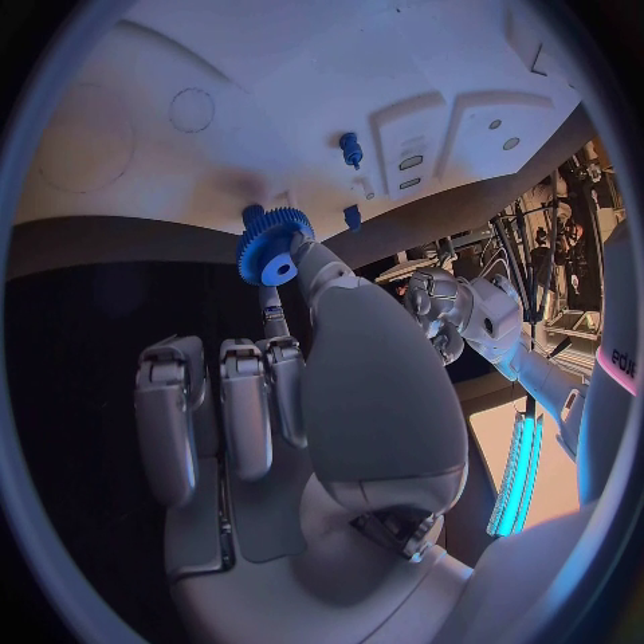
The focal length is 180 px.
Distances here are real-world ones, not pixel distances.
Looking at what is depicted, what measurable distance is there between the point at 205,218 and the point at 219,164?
0.059 meters

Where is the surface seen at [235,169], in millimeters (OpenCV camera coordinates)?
(-57, -86, 102)

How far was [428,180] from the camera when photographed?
16.0cm

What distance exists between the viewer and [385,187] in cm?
17.5

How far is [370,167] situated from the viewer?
14.0 cm

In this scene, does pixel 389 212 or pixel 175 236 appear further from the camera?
pixel 389 212

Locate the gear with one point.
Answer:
(274, 247)

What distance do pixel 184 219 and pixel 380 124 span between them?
0.166 metres

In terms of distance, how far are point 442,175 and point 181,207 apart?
0.262 metres

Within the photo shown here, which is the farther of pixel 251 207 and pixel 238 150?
pixel 251 207

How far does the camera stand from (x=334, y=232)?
0.892 feet

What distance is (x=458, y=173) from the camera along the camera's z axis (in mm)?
150

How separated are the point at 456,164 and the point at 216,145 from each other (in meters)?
0.223

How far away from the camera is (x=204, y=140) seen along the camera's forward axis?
0.071 meters

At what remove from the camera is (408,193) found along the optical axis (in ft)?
0.607

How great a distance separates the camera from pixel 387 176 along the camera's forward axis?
0.147 metres

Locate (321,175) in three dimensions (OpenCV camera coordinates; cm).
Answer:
(0.3, -10.3, 13.9)

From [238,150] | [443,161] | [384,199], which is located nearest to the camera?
[238,150]
